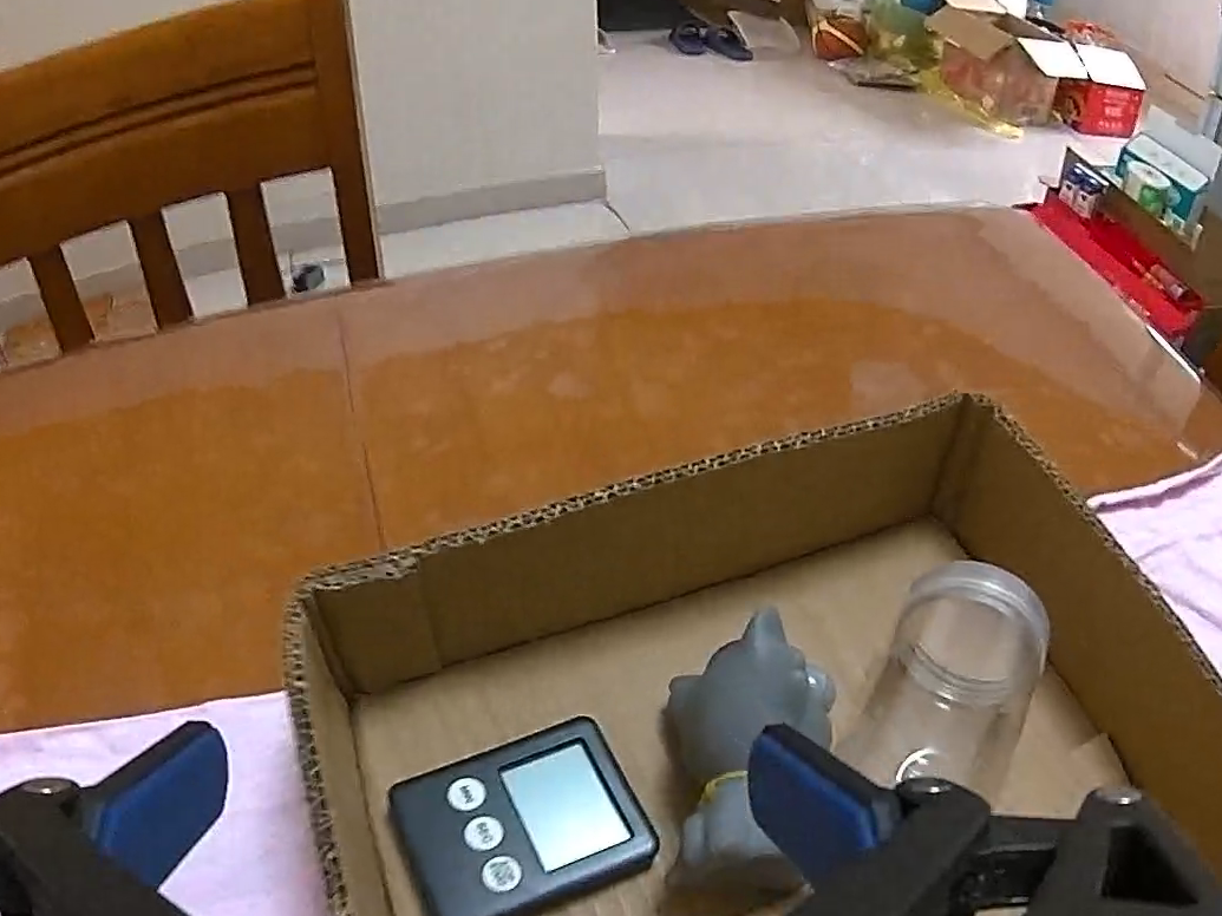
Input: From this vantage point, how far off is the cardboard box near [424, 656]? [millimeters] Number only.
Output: 286
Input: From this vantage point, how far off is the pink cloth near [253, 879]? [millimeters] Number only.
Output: 259
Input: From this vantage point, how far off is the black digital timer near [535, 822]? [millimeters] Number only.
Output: 247
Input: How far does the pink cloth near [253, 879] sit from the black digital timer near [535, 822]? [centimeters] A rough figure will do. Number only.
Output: 9
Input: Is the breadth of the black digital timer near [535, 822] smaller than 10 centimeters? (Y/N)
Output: Y
